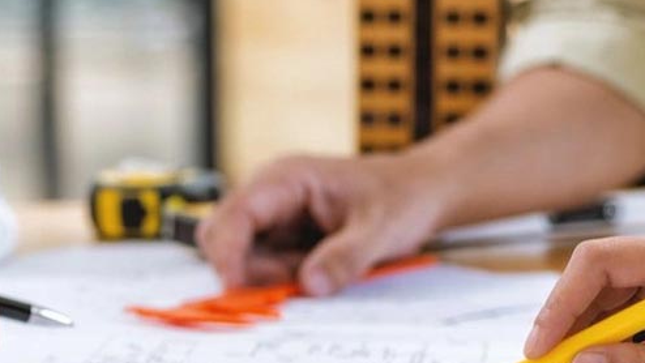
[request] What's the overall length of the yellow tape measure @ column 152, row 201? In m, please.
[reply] 0.09 meters
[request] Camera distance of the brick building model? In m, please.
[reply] 1.71 meters
